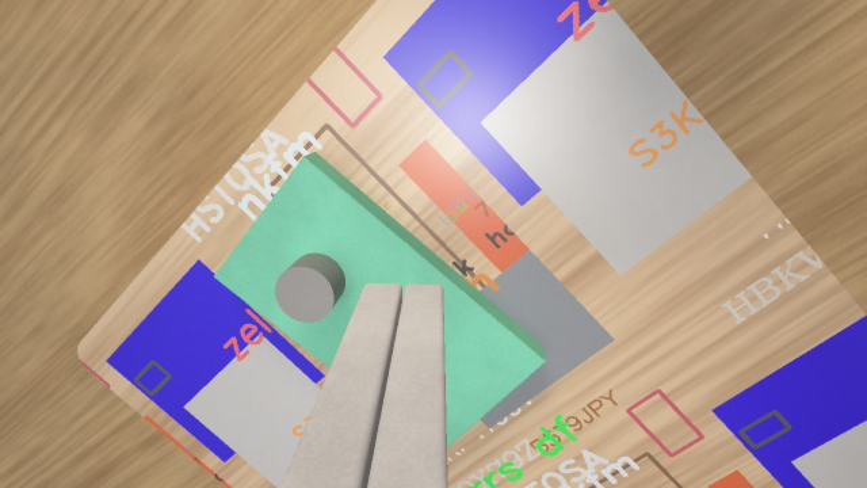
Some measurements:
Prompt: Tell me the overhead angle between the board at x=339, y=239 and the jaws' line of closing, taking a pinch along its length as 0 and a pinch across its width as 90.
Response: Roughly 39°.

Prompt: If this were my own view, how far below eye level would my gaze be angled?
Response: Roughly 71°.

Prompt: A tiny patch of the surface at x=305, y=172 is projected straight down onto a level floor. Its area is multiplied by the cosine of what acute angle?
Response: Roughly 0°.

